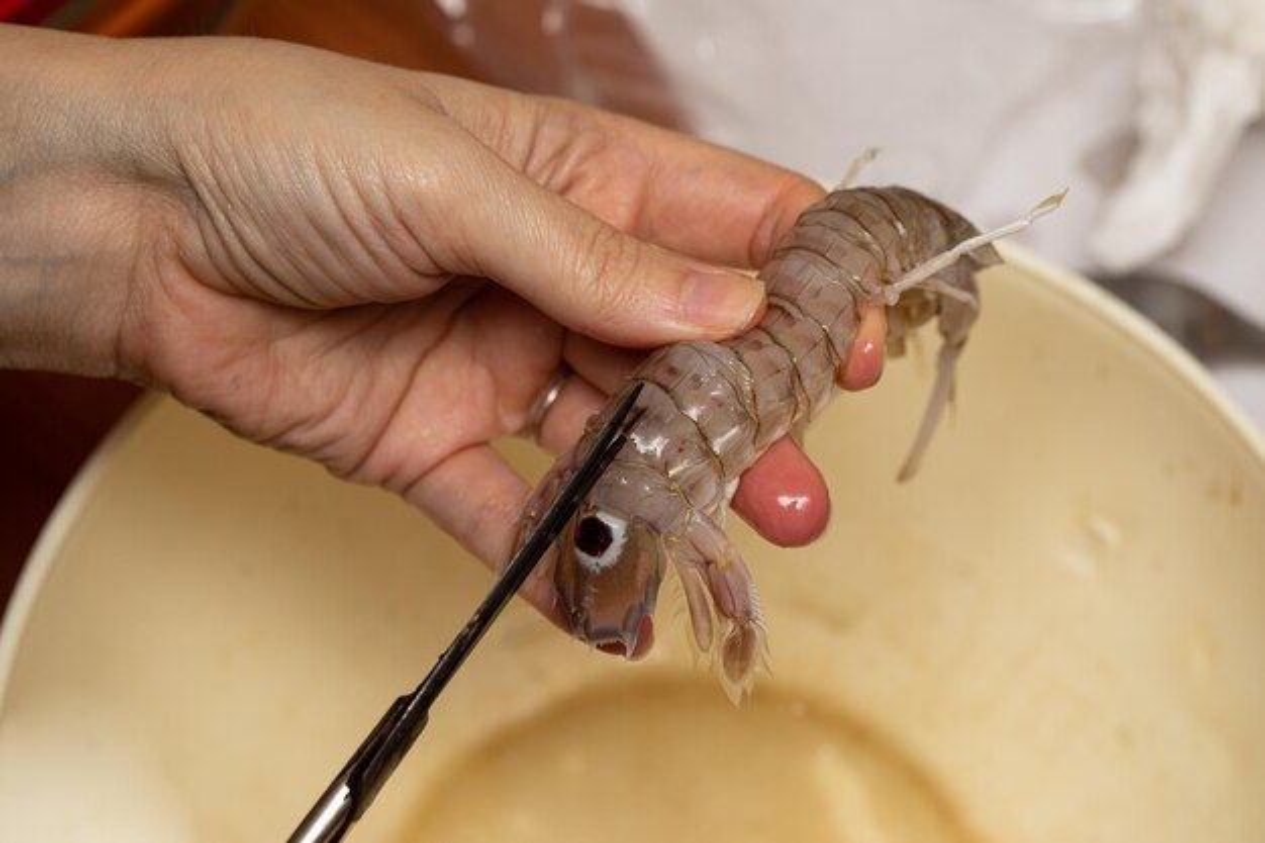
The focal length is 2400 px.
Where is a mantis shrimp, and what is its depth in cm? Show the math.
Pixel: (758, 411)
Endpoints: (572, 633), (936, 205)
Size in pixels = √((936 - 572)² + (633 - 205)²) = 562 px
True size ≈ 11.5 cm
Depth = focal length · true size / size in pixels = 2400 · 11.5 / 562 = 49.1 cm
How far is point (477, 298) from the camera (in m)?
0.58
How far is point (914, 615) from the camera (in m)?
0.65
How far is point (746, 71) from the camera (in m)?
0.72
